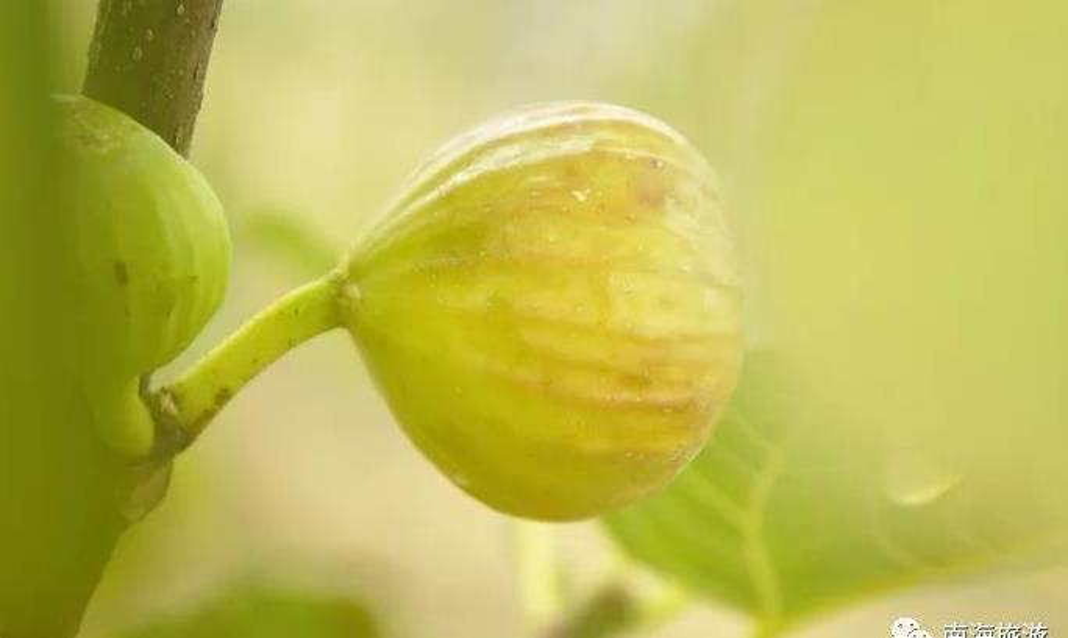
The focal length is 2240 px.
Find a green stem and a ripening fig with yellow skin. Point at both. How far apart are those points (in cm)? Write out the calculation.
Green stem: pixel (242, 361), depth ≈ 25.0 cm
Ripening fig with yellow skin: pixel (528, 314), depth ≈ 24.5 cm
Offset across the image ≈ 3.2 cm
Depth offset = 25.0 − 24.5 = 0.5 cm
Distance = √(offset across the image² + depth offset²) = √(3.2² + 0.5²) = 3.2 cm
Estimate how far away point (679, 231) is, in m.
0.252
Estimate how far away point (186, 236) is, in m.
0.229
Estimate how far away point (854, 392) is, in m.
0.375
